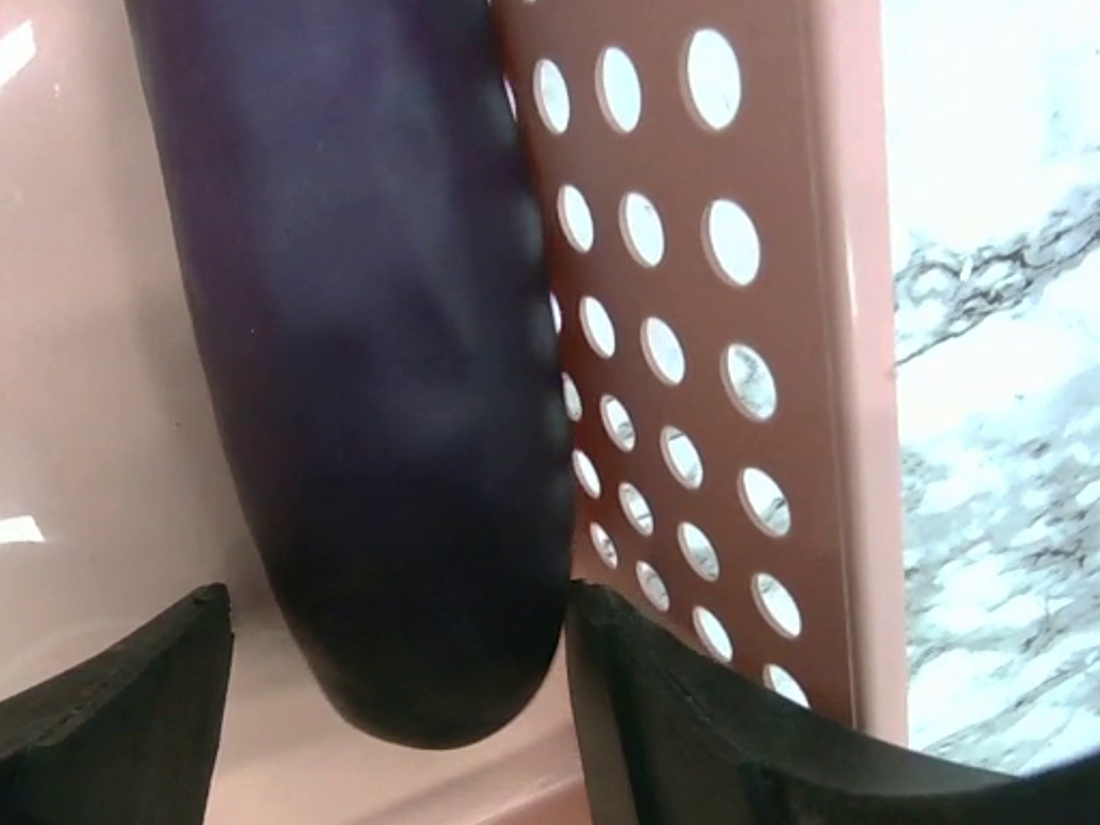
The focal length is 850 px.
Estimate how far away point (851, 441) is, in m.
0.079
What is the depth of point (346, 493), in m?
0.110
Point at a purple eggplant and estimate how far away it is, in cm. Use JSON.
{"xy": [359, 235], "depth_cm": 9.7}
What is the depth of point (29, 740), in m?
0.081
